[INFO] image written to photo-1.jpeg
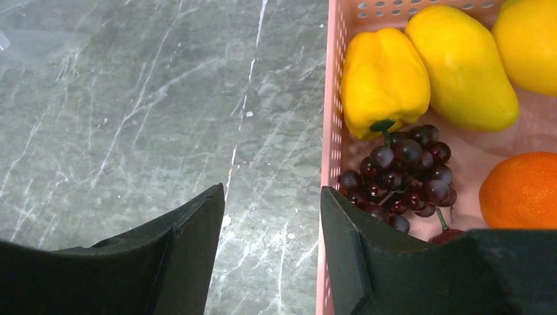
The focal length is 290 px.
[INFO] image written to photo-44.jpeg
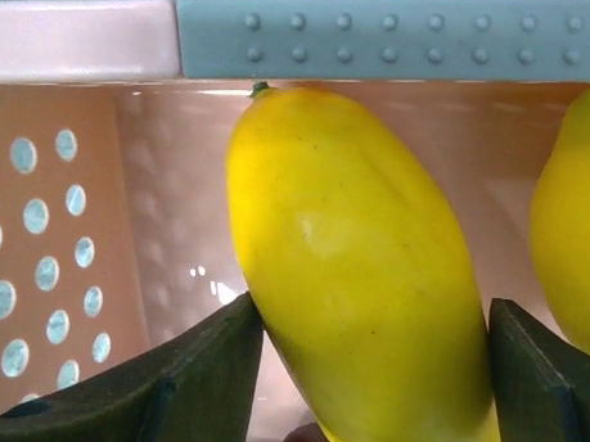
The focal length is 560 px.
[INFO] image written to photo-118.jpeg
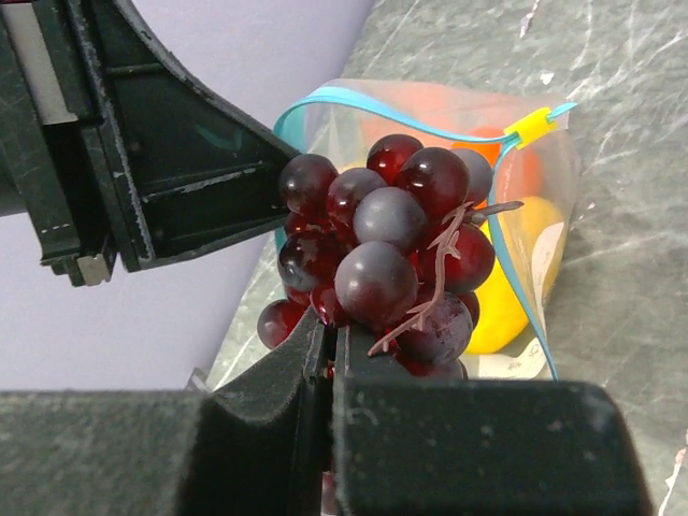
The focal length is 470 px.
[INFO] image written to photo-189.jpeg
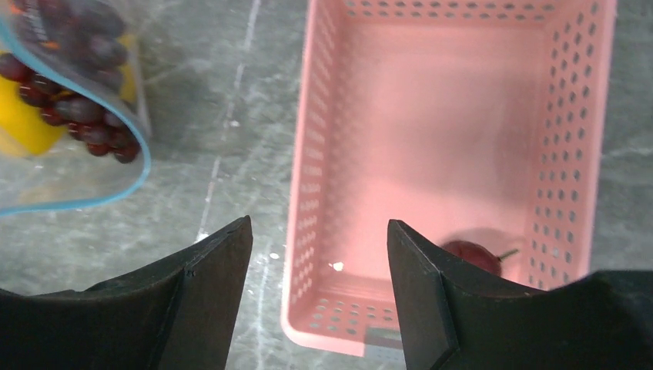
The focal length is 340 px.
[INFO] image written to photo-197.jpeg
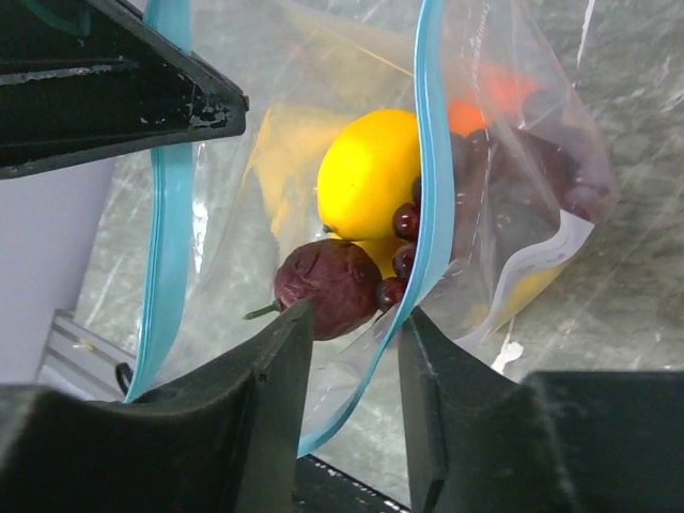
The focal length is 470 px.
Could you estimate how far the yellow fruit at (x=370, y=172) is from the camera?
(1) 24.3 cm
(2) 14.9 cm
(1)
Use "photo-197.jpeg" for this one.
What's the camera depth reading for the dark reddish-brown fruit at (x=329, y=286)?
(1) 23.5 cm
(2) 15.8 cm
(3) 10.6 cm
(1)
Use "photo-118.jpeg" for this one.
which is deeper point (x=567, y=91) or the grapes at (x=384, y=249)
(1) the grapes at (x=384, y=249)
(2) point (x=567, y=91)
(2)
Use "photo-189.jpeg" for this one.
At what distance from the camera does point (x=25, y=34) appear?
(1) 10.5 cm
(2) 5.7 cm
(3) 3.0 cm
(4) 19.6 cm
(4)
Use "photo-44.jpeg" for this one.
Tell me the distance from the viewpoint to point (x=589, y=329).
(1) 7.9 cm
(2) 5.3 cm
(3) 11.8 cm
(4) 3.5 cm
(3)
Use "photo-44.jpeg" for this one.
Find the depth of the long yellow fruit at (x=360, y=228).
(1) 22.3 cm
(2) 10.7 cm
(2)
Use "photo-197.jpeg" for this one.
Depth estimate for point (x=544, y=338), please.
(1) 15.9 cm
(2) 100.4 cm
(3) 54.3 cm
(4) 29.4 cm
(4)
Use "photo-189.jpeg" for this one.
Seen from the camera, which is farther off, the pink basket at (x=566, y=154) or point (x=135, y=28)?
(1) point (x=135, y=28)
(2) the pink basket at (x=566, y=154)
(1)
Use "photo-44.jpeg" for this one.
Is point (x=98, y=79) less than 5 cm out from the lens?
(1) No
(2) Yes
(1)
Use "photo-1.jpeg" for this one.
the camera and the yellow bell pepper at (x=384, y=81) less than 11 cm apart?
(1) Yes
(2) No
(2)
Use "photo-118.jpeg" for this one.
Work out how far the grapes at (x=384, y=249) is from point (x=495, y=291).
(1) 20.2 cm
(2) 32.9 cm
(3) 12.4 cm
(1)
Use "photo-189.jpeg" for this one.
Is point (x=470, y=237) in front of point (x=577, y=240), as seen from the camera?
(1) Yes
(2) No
(2)
